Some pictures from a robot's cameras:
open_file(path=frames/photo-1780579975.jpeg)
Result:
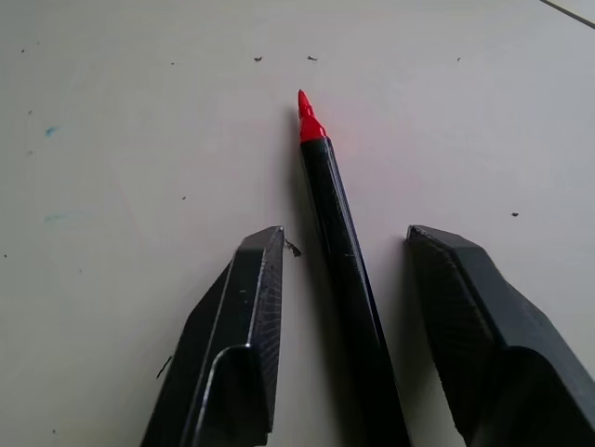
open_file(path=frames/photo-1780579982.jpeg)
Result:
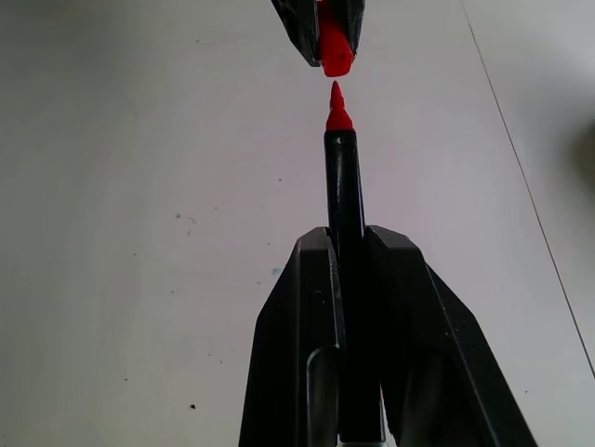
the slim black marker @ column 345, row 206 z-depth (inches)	3.7
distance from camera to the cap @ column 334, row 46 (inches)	4.3
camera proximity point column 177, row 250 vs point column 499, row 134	point column 177, row 250
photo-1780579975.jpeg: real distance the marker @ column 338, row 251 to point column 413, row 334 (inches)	1.1
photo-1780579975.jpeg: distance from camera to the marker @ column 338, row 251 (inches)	3.8
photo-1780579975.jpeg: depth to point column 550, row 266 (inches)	3.6
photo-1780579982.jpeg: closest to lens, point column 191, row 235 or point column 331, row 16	point column 331, row 16
